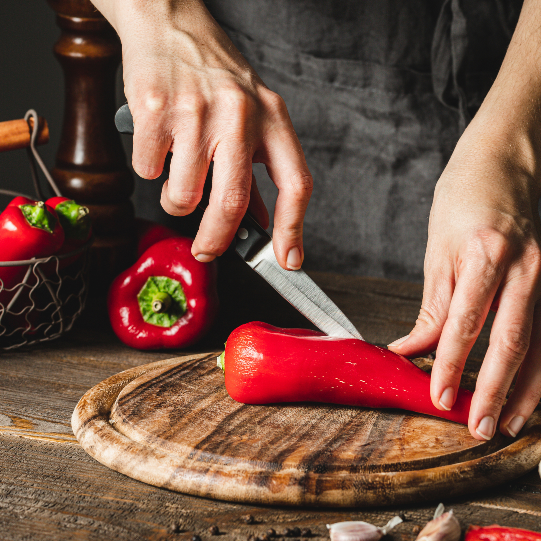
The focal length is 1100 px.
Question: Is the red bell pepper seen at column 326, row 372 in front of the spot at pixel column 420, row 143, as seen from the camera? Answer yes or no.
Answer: Yes.

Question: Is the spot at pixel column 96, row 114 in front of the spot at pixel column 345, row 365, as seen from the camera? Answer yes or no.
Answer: No.

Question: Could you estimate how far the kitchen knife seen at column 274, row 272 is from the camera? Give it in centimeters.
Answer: 76.3 centimetres.

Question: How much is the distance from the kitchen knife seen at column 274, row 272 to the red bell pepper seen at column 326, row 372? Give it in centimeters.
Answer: 8.0 centimetres.

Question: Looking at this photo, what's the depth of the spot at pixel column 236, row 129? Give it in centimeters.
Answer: 68.9 centimetres.

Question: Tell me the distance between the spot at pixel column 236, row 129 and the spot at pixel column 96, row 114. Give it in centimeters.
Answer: 28.2 centimetres.

